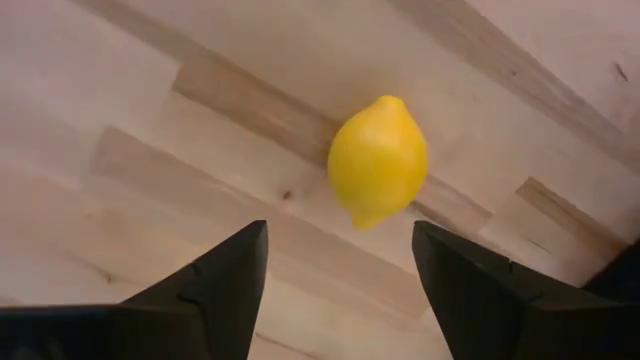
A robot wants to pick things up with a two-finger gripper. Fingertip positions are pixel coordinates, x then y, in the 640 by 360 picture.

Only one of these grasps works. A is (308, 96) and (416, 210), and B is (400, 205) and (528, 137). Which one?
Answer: A

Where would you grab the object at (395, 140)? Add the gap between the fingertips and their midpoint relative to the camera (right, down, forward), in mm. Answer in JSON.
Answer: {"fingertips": [[310, 190], [438, 120]], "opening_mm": 69, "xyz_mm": [25, -11, 155]}

